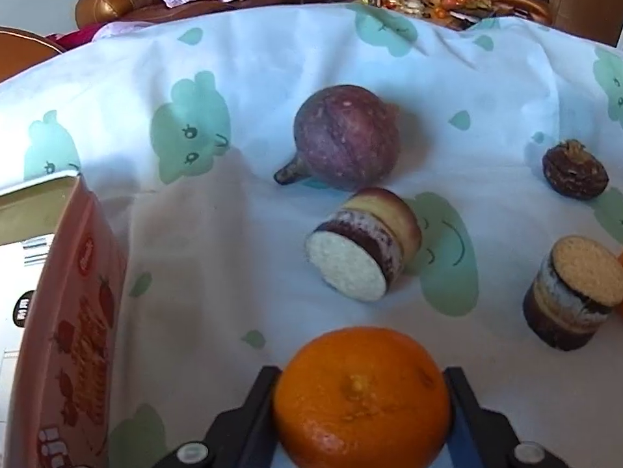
Pushing the big orange at (359, 406) to the purple round fruit at (345, 130) moves it, in depth from the camera, farther
The way the purple round fruit at (345, 130) must go, vertically in the frame, to land at the big orange at (359, 406) is down.
